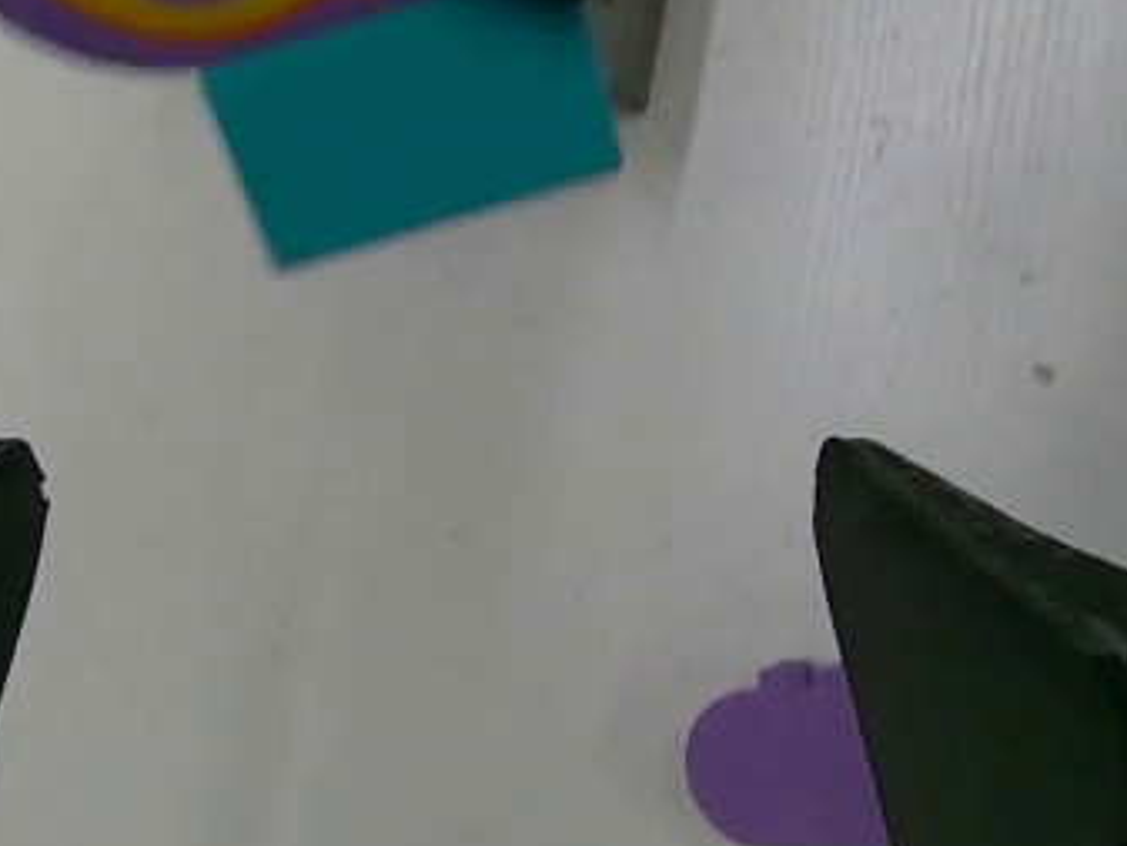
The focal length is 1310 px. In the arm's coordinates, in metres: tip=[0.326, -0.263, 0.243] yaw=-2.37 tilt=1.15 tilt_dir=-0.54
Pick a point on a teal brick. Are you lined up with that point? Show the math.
Teal brick: pixel (409, 152)
Spot straight below the gripper: (886, 529)
Error right in the image: about 0.023 m (measured in the arm's xy plane; from this camera angle, the point appears left of the landing spot)
Error up in the image: about 0.022 m
Image right, in the arm's axes = (cos(yaw), sin(yaw)) = (cos(-2.37), sin(-2.37)) = (-0.717, -0.697)
Image up, in the arm's axes = (-sin(yaw), cos(yaw)) = (0.697, -0.717)
Move = error right * image right + error up * image up = 0.023 * (-0.717, -0.697) + 0.022 * (0.697, -0.717) = (-0.001, -0.032) m
Target = tip + move = (0.326, -0.263) + (-0.001, -0.032) = (0.325, -0.295) m
Length of the move = sqrt((-0.001)^2 + (-0.032)^2) = 0.032 m
Lined up (within 0.02 m)? 0.032 >= 0.02, so no
